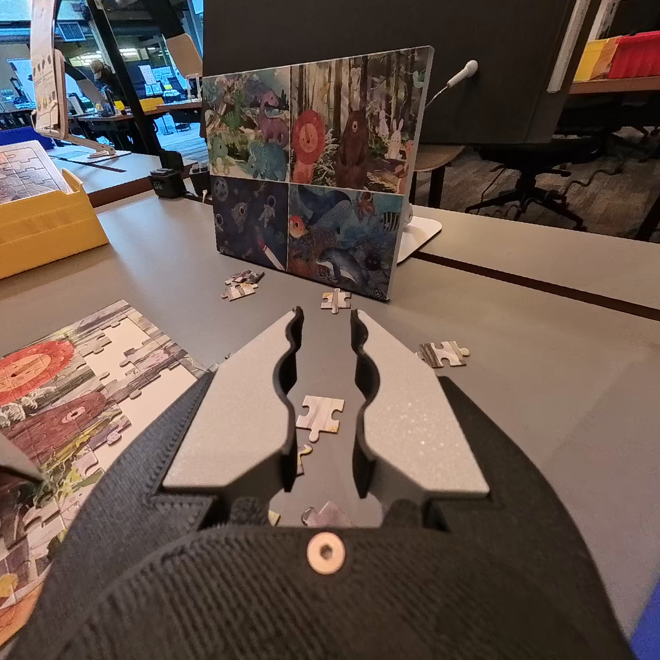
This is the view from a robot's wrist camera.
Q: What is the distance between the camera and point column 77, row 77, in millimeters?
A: Close to 3646 millimeters.
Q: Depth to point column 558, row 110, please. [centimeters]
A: It's 25.4 centimeters away.
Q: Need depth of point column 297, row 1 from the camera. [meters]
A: I'd say 0.351 meters.
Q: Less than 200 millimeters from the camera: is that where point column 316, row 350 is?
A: no
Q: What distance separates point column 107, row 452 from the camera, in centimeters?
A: It's about 23.8 centimeters away.
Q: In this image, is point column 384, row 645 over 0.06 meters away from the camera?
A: no
